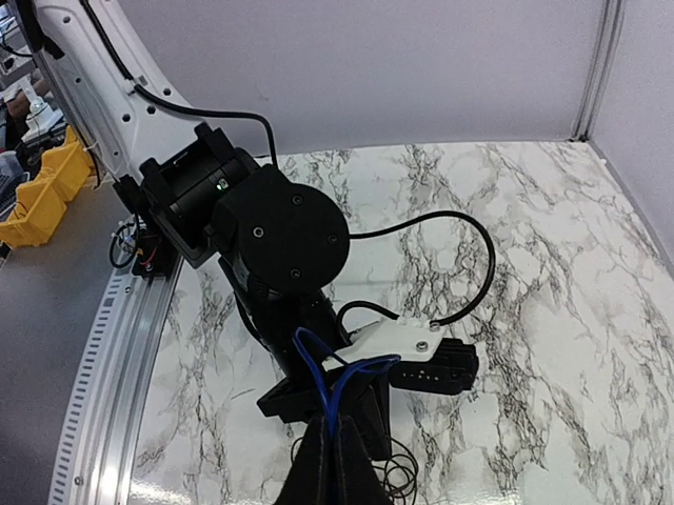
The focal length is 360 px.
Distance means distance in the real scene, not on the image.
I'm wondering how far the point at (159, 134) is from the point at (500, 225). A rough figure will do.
42 cm
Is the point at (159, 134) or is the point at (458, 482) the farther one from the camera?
The point at (458, 482)
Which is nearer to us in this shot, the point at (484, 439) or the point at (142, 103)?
The point at (142, 103)
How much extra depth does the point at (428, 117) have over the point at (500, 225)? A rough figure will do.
17 cm
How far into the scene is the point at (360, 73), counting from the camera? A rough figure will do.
56 cm
